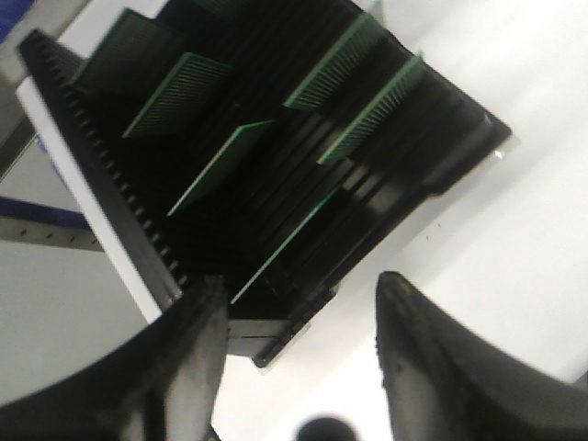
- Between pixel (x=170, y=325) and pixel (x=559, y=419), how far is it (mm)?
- 67 millimeters
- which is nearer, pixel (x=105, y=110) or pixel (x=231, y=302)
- pixel (x=231, y=302)
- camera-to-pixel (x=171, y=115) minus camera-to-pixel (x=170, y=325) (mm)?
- 196 millimeters
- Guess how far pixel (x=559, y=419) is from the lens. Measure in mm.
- 58 millimeters
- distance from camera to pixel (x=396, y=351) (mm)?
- 98 millimeters
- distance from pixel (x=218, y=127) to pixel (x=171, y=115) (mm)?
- 36 millimeters
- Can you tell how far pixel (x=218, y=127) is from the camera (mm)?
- 311 millimeters
